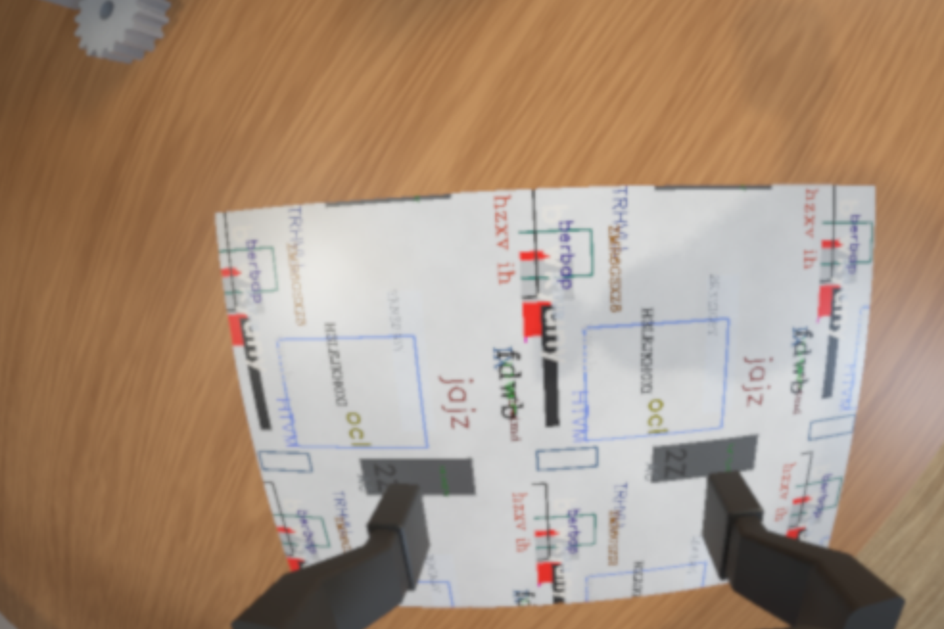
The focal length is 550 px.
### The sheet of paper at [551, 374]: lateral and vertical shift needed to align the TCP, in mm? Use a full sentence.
The in-plane displacement between the gripper axis and the sheet of paper at [551, 374] amounts to 4 mm to the left and 8 mm up.

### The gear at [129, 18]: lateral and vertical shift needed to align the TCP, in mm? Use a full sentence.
The in-plane displacement between the gripper axis and the gear at [129, 18] amounts to 182 mm to the left and 166 mm up.

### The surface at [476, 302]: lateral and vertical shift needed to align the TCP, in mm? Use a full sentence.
The in-plane displacement between the gripper axis and the surface at [476, 302] amounts to 34 mm to the left and 39 mm up.

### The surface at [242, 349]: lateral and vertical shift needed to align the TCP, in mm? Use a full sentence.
The in-plane displacement between the gripper axis and the surface at [242, 349] amounts to 143 mm to the left and 17 mm up.

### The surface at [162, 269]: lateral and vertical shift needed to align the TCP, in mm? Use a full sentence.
The in-plane displacement between the gripper axis and the surface at [162, 269] amounts to 184 mm to the left and 54 mm up.

